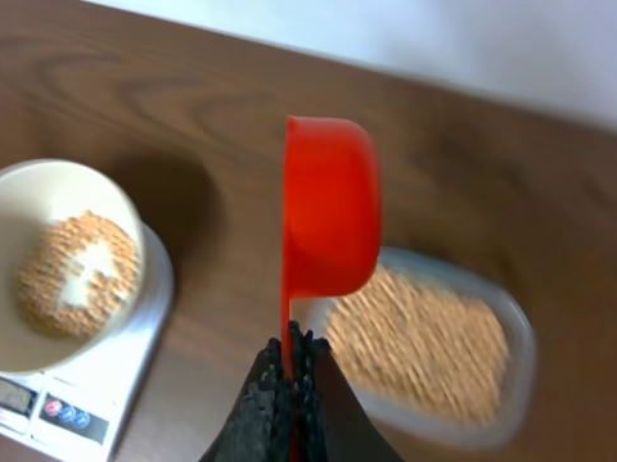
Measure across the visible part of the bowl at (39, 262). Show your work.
Physical span ≈ 16.5 cm
Edge pixels: (37, 161), (37, 370)
Span in the image = 370 − 161 = 209 px
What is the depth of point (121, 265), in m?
0.374
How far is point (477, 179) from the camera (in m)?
0.418
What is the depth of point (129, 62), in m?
0.480
